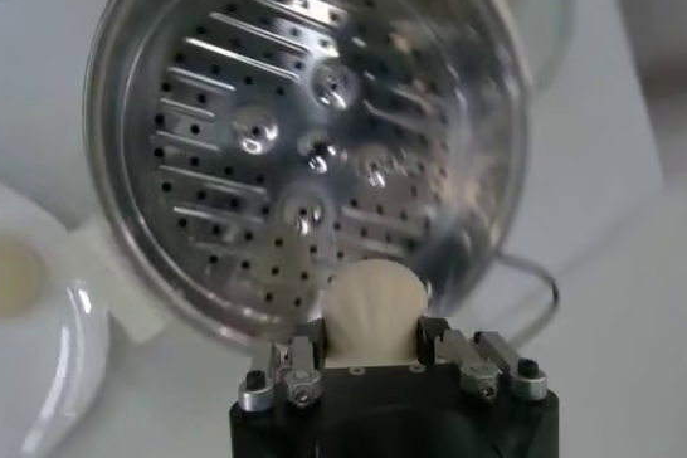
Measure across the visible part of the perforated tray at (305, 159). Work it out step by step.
Real size ≈ 28.6 cm
Edge pixels: (92, 169), (524, 169)
Apparent size = 524 − 92 = 432 px
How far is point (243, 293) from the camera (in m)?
0.330
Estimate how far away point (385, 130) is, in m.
0.344
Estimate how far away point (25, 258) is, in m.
0.393
